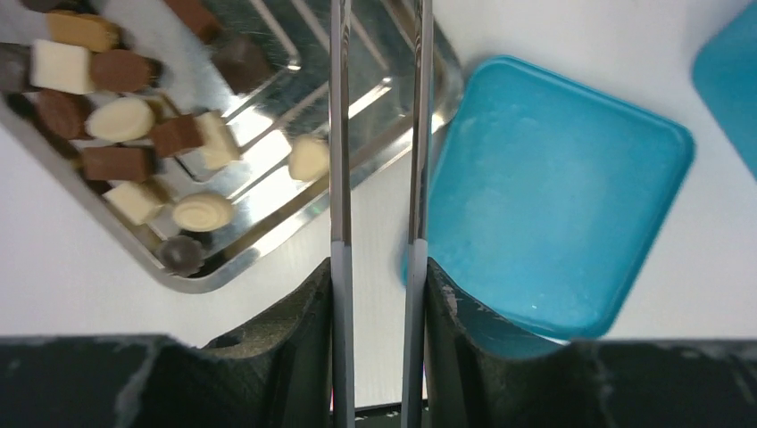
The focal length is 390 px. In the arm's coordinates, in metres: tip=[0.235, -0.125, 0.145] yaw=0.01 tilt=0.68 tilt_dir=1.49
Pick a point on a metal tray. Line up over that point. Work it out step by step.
Metal tray: pixel (277, 113)
Going straight down, the gripper lands at: (367, 204)
Error right in the image ≈ -0.060 m
Error up in the image ≈ 0.065 m
Image right, in the arm's axes = (cos(yaw), sin(yaw)) = (cos(0.01), sin(0.01)) = (1.000, 0.010)
Image up, in the arm's axes = (-sin(yaw), cos(yaw)) = (-0.010, 1.000)
Move = error right * image right + error up * image up = -0.060 * (1.000, 0.010) + 0.065 * (-0.010, 1.000) = (-0.061, 0.064) m
Target = tip + move = (0.235, -0.125) + (-0.061, 0.064) = (0.174, -0.061) m
Distance to move = sqrt((-0.061)^2 + 0.064^2) = 0.088 m
Already lined up (within 0.02 m)? 0.088 >= 0.02, so no
